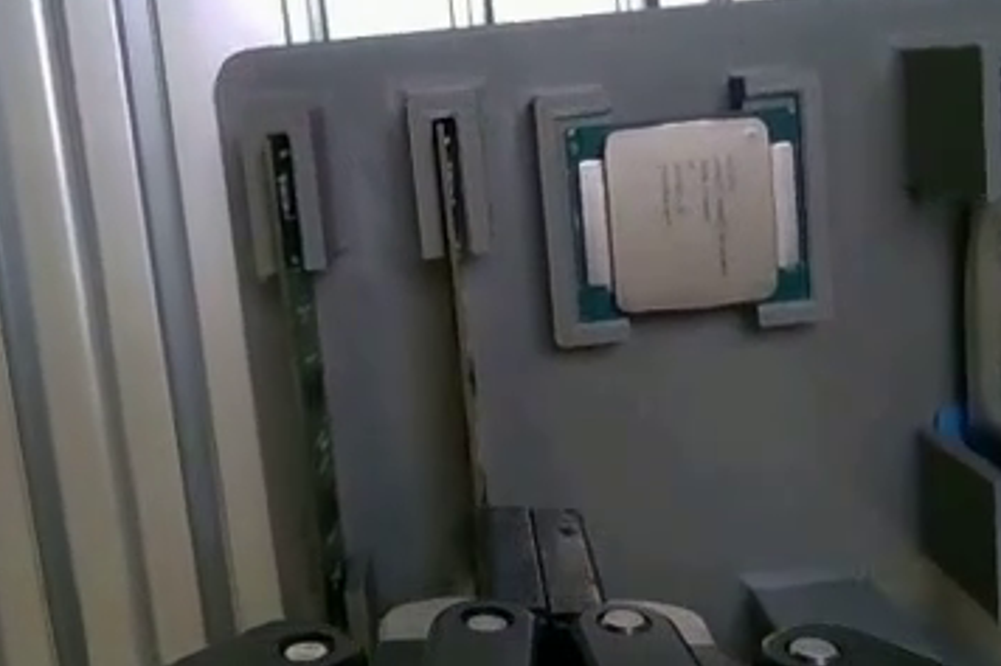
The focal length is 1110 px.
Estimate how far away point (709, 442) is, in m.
0.272
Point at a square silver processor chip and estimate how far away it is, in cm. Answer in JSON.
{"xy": [693, 212], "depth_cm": 24.9}
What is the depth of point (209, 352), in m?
0.273
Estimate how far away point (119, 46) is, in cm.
26.5
